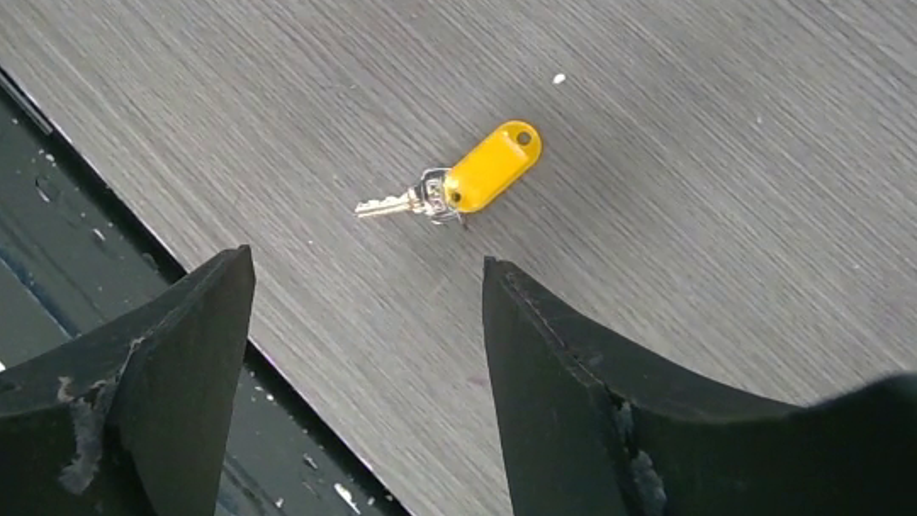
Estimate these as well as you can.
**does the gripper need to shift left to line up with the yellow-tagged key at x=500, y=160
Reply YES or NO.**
NO

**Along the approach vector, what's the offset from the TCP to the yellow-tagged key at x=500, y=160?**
11.3 centimetres from the fingertips.

